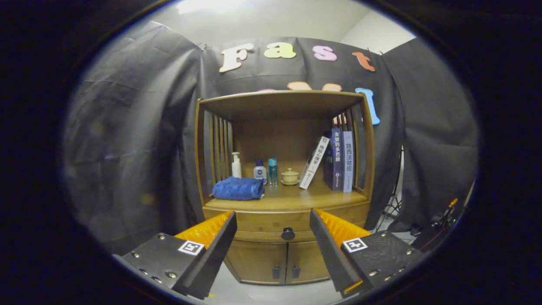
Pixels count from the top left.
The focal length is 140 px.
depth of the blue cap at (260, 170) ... 26.4 inches
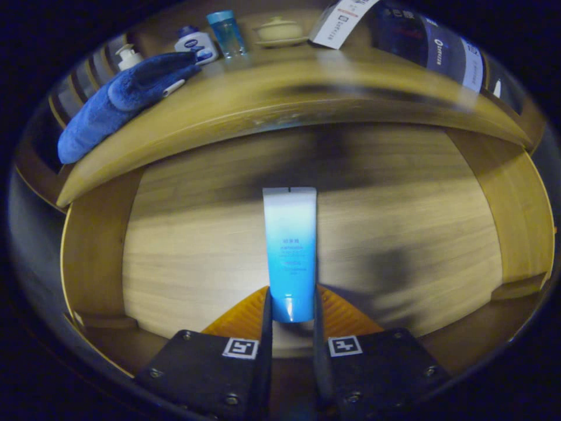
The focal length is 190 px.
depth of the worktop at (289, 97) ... 3.1 inches
